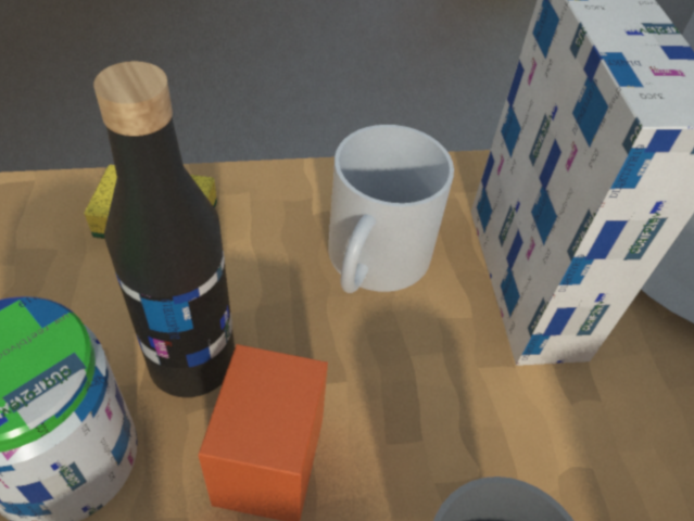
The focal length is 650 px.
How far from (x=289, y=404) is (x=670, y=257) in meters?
0.37

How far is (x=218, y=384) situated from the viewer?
1.447 feet

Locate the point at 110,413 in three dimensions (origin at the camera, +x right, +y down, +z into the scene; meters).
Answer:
(-0.126, 0.081, 0.347)

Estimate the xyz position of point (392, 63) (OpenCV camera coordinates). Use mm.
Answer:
(166, -718, 2336)

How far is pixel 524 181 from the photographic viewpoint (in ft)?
1.45

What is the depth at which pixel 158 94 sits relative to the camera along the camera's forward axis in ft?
0.89

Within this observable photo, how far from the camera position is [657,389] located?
46.5cm

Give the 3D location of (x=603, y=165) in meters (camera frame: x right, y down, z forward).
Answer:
(0.134, -0.050, 0.335)

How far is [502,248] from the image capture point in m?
0.49

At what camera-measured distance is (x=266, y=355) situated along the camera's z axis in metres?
0.37

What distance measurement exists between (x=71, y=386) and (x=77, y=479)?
0.219 feet

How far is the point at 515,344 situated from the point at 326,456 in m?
0.16

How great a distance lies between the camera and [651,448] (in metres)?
0.44

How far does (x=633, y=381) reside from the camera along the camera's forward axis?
1.535 feet

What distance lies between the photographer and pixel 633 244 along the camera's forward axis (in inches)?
14.50

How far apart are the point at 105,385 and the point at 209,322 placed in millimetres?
69

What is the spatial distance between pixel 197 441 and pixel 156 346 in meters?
0.07
